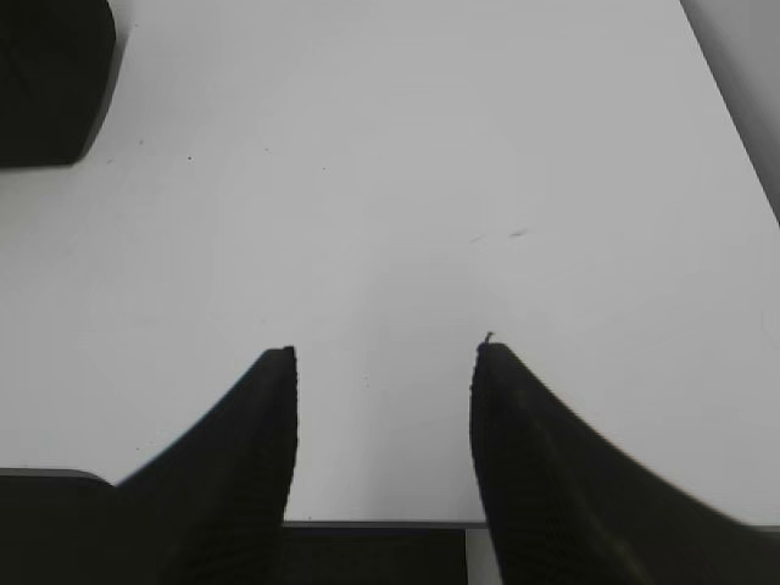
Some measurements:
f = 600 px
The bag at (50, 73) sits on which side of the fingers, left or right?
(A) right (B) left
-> B
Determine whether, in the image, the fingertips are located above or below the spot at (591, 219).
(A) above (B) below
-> B
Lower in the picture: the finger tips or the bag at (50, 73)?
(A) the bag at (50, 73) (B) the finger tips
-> B
